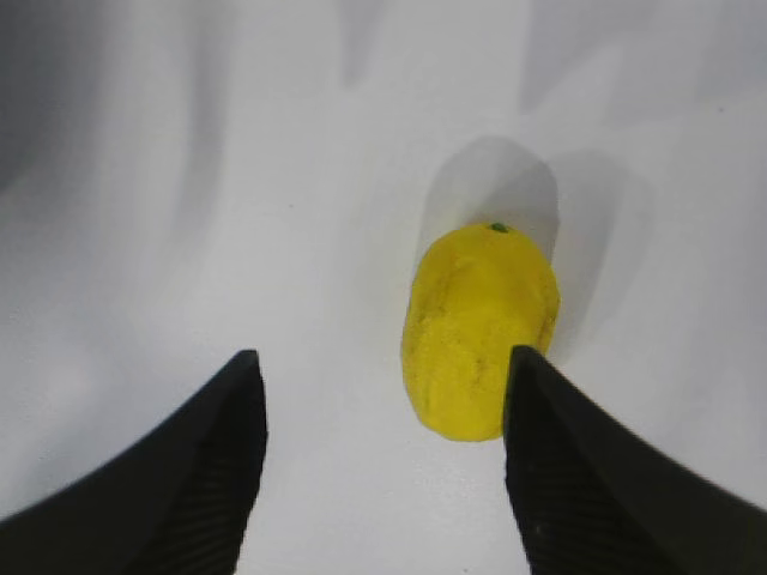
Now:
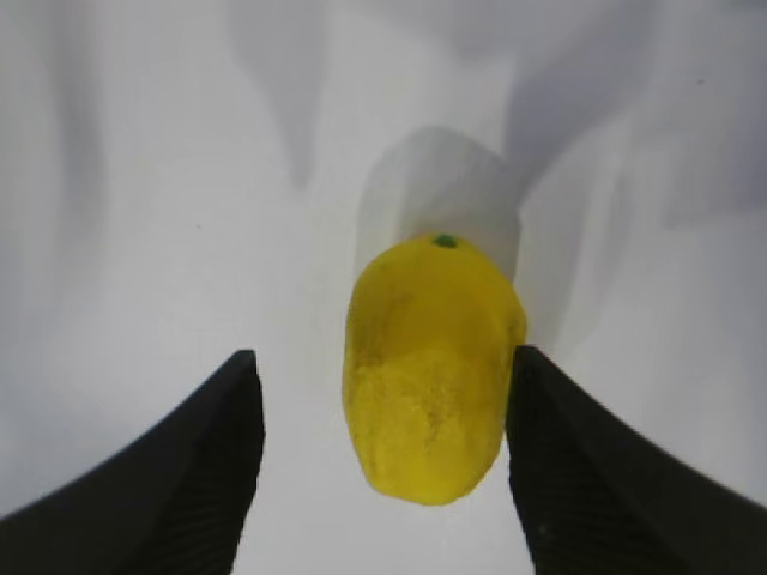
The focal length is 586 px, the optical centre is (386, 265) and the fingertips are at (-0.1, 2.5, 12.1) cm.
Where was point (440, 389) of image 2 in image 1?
[487, 341]
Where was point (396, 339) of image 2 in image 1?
[454, 298]
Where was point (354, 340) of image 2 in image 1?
[419, 300]
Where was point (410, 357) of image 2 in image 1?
[465, 313]
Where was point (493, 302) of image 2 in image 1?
[534, 277]
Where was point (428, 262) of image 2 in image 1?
[483, 242]
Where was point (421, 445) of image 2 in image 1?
[467, 386]
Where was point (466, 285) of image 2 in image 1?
[514, 261]
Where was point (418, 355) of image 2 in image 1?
[472, 312]
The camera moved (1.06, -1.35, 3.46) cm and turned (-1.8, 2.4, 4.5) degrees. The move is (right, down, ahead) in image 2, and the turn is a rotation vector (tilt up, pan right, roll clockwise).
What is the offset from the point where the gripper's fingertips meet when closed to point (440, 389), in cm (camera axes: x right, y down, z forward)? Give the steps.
Match in image 1: (487, 341)
Lens distortion: small
Corrected for the turn = (487, 341) rotated by (1.8, -2.4, -4.5) degrees = (466, 315)
Disparity in y = 315 - 389 = -74 px
Pixels from centre = 315 - 265 = 50 px
Depth = (focal length * move down - pixels from centre * move ahead) / disparity = (586 * (-1.35) - 50 * 3.46) / (-74) = (-791.1 - 173) / (-74) = -964.1 / (-74) = 13.0 cm
Right of the camera = (x - centre x) * depth / focal length = (440 - 386) * 13.0 / 586 = 1.2 cm
Down from the camera = (y - centre y) * depth / focal length = (389 - 265) * 13.0 / 586 = 2.8 cm
Offset = (right, down, depth) - fingertips = (1.2, 2.8, 13.0) - (-0.1, 2.5, 12.1) = (1.3, 0.3, 0.9) cm
Would closing now pinch that exact spot? maybe
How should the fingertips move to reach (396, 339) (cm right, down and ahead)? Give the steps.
Match in image 1: (454, 298)
Lens distortion: small
Corrected for the turn = (454, 298) rotated by (1.8, -2.4, -4.5) degrees = (431, 275)
Disparity in y = 275 - 339 = -64 px
Pixels from centre = 275 - 265 = 10 px
Depth = (focal length * move down - pixels from centre * move ahead) / disparity = (586 * (-1.35) - 10 * 3.46) / (-64) = (-791.1 - 34.6) / (-64) = -825.7 / (-64) = 12.9 cm
Right of the camera = (x - centre x) * depth / focal length = (396 - 386) * 12.9 / 586 = 0.2 cm
Down from the camera = (y - centre y) * depth / focal length = (339 - 265) * 12.9 / 586 = 1.6 cm
Offset = (right, down, depth) - fingertips = (0.2, 1.6, 12.9) - (-0.1, 2.5, 12.1) = (0.3, -0.9, 0.8) cm
Would closing now pinch that exact spot? maybe
